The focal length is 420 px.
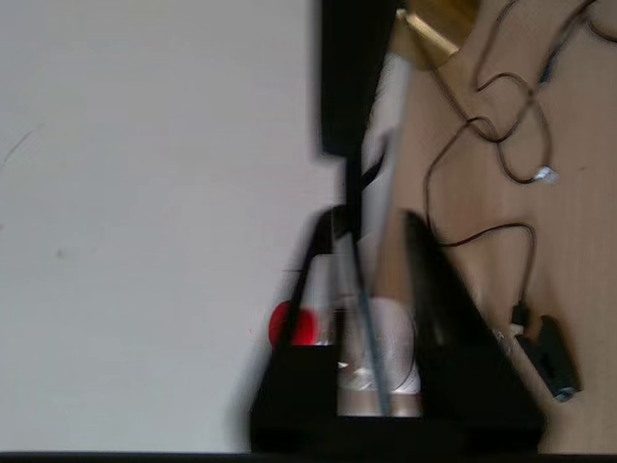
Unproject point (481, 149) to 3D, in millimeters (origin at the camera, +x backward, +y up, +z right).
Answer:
(-440, 88, 186)

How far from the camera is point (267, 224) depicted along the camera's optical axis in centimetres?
45.7

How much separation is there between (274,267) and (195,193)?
112mm

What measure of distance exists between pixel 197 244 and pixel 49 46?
211 millimetres

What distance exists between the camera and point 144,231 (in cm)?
39.5

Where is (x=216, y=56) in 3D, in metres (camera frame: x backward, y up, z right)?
(-0.451, 0.185, -0.096)

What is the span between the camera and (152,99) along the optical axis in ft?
1.353

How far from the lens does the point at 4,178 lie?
0.349 metres

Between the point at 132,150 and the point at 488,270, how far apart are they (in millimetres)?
354

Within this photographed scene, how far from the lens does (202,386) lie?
0.403m

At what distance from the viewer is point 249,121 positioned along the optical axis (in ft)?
1.512

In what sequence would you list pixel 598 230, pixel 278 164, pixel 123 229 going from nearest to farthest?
pixel 598 230
pixel 123 229
pixel 278 164

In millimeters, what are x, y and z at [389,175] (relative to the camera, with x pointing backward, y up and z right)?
(-555, 74, 108)

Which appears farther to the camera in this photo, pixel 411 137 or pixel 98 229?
pixel 411 137

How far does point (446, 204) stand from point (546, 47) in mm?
184

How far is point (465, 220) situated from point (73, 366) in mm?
388

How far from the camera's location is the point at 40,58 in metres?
0.371

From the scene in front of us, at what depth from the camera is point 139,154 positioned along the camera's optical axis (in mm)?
401

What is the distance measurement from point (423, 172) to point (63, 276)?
1.286ft

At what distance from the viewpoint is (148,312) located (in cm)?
38.8

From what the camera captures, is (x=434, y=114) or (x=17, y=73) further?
(x=434, y=114)

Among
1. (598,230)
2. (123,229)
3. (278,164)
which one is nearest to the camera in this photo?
(598,230)
